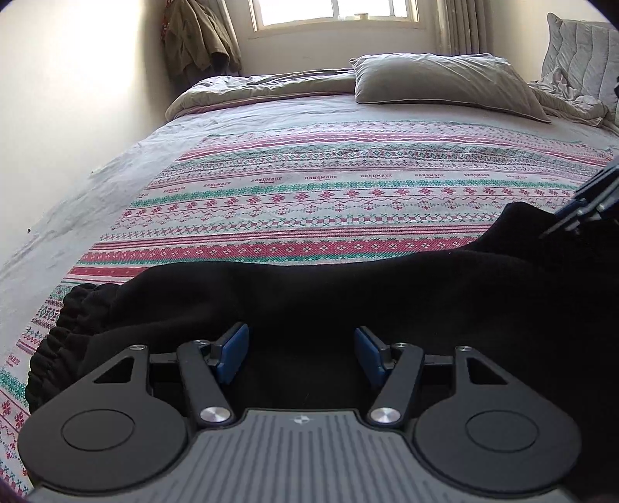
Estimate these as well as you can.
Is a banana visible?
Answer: No.
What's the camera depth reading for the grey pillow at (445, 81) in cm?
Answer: 63.7 cm or so.
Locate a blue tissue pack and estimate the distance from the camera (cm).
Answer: I can't tell, because I don't see any blue tissue pack.
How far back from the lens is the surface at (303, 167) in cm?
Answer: It's roughly 36.8 cm from the lens.
